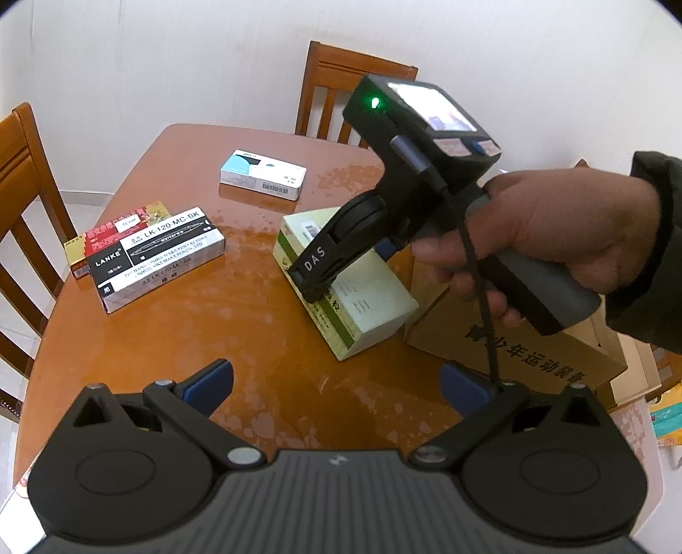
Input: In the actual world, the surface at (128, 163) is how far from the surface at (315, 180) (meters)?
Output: My estimate is 1.110 meters.
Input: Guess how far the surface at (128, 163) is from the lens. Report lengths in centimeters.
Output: Roughly 106.6 centimeters.
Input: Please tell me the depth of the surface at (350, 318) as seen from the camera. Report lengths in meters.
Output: It's 0.262 meters away.
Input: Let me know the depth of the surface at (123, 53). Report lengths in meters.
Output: Roughly 0.695 meters from the viewpoint.
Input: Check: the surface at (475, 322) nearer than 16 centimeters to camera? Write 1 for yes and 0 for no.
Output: 0
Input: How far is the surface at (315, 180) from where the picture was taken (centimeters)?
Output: 46.3 centimeters, roughly.
